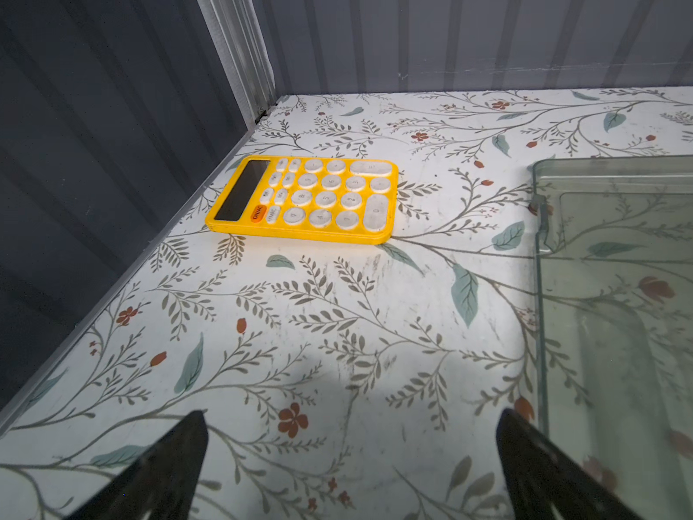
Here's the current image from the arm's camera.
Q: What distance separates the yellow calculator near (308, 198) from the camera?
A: About 0.224 meters
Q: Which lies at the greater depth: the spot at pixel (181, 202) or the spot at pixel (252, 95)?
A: The spot at pixel (252, 95)
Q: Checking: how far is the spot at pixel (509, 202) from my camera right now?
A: About 0.210 meters
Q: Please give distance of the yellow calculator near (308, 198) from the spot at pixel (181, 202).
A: About 0.214 meters
